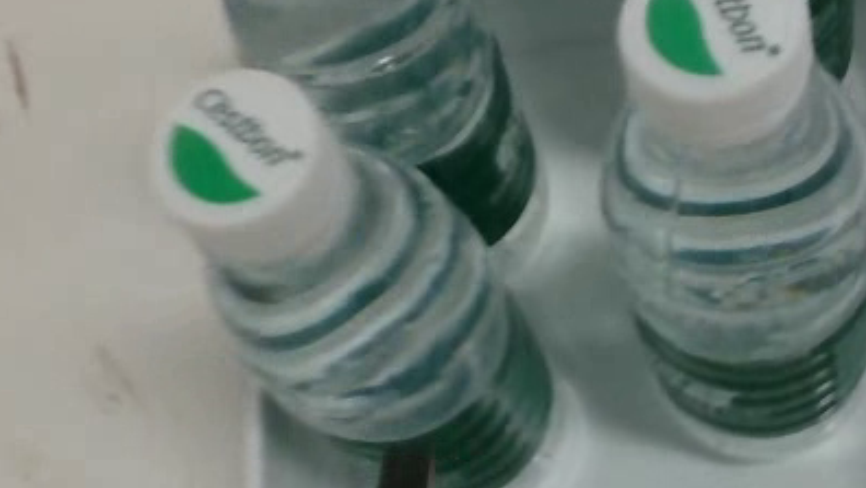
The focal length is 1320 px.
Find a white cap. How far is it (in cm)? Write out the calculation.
Pixel: (716, 22)
Endpoints: (619, 43), (812, 43)
Size in pixels = 812 - 619 = 193 px
Actual size: about 3.2 cm
Distance from the camera = focal length * actual size / size in pixels = 1320 * 3.2 / 193 = 21.9 cm
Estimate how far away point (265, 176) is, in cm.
23.1
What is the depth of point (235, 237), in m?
0.234
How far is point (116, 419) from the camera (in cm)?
43.7
